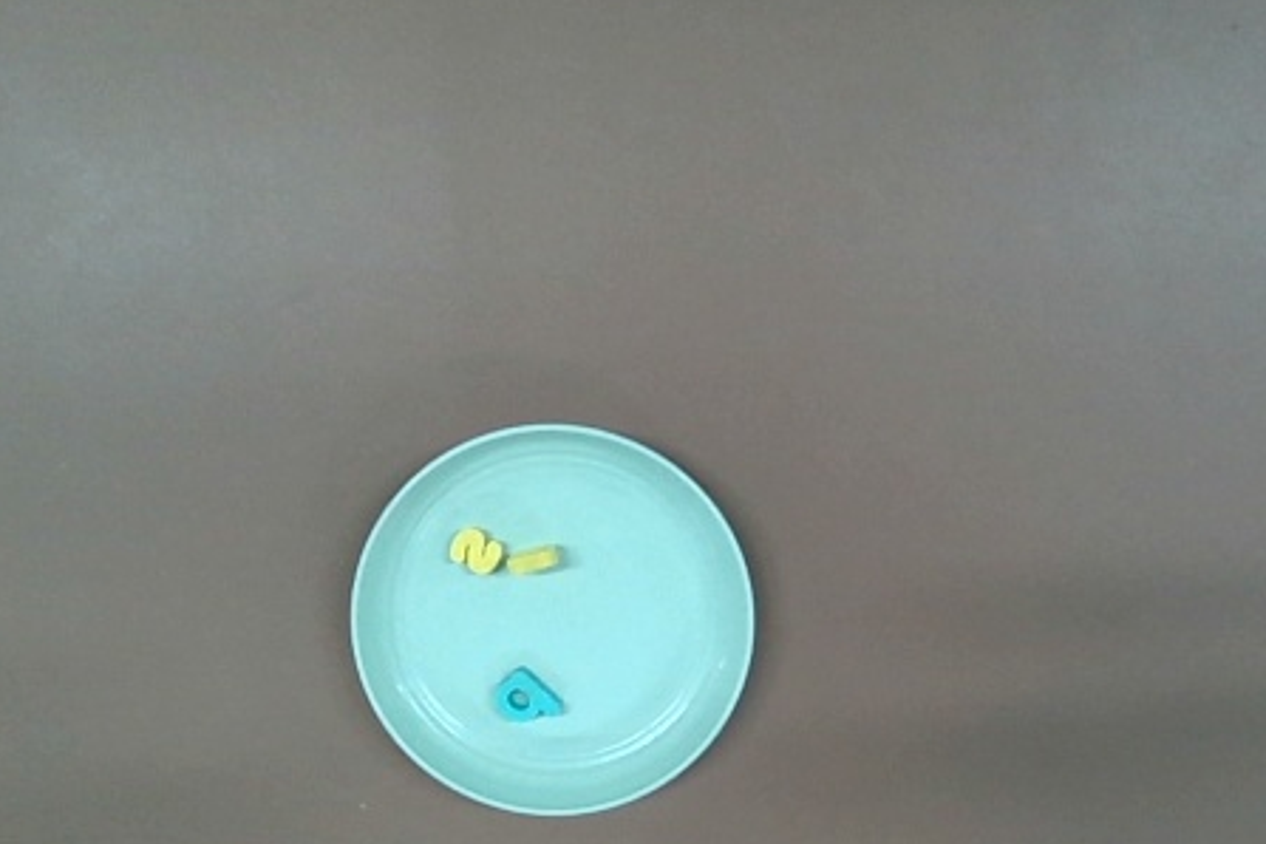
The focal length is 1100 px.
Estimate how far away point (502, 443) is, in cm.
53.0
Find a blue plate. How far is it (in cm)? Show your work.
Location: (638, 630)
Edge pixels: (352, 620), (751, 620)
Apparent size = 751 − 352 = 399 px
Real size ≈ 19.7 cm
Distance = focal length × real size / apparent size = 1100 × 19.7 / 399 = 54.3 cm
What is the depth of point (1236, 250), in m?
0.536
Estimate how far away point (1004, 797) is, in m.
0.587
